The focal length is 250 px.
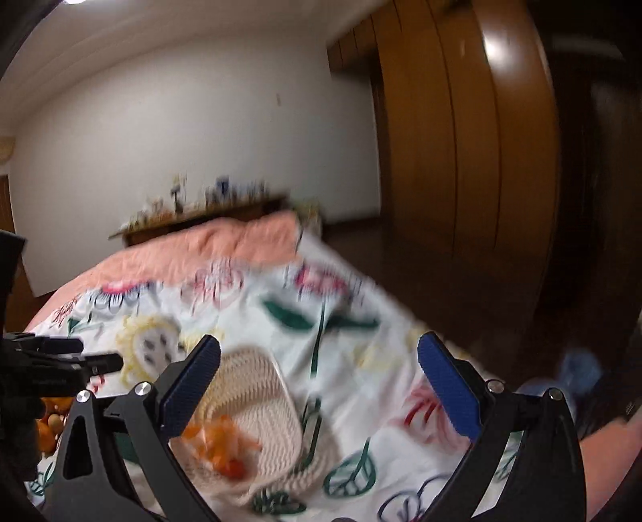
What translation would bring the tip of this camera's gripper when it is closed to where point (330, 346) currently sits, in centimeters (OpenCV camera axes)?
(1.7, 9.0, 24.2)

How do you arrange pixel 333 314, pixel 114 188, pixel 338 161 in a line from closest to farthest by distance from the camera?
pixel 333 314 → pixel 114 188 → pixel 338 161

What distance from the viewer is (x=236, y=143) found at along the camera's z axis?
250.4 centimetres

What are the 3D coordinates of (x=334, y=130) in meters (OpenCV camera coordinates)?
(0.200, -1.749, 2.879)

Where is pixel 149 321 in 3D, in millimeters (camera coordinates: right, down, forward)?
(-308, 101, 363)

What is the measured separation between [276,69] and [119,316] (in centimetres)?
316.5

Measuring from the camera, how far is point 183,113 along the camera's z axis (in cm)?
212.1

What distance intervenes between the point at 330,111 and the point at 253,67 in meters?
1.162

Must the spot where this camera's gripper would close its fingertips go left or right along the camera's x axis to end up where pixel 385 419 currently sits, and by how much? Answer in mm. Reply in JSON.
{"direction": "right", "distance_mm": 76}

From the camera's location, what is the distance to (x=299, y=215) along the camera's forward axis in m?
2.913

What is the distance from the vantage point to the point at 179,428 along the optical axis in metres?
0.063

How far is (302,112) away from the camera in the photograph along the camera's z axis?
2.646 meters

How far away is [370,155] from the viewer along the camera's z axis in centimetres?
318.5

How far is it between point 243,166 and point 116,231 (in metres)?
1.795

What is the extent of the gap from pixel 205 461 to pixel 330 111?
11.177ft

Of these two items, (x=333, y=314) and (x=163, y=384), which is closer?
(x=163, y=384)

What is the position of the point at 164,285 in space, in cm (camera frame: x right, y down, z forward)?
(-39.8, 5.2, 54.6)

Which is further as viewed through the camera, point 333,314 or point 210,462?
point 333,314

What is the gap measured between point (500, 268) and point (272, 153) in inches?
103.03

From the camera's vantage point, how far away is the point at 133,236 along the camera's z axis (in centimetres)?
201.8

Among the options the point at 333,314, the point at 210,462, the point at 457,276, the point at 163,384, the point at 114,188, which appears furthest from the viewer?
the point at 114,188

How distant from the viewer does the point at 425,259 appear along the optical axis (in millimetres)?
2021

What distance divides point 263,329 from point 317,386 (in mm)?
157

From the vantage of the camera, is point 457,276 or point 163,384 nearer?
point 163,384

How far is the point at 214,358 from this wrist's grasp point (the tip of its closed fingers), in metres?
0.057

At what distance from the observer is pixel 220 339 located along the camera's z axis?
15.67 inches

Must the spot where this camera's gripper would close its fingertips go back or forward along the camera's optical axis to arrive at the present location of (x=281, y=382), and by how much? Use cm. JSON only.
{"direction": "forward", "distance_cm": 9.7}
